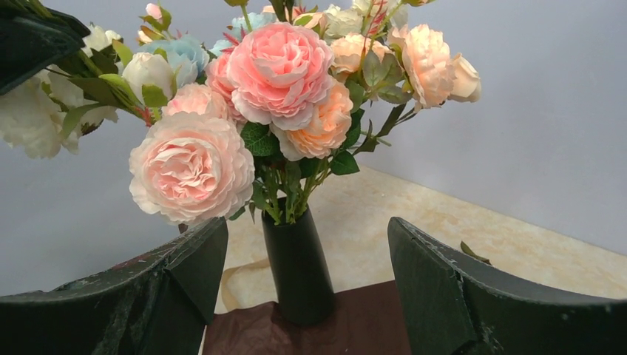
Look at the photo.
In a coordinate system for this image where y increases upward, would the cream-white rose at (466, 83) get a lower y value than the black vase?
No
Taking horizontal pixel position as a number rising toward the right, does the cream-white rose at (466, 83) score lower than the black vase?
No
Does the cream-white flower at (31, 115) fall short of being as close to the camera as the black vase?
No
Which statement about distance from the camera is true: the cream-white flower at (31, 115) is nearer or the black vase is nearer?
The cream-white flower is nearer
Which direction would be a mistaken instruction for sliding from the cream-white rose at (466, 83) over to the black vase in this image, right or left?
Right
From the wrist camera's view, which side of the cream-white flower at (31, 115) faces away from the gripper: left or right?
Left
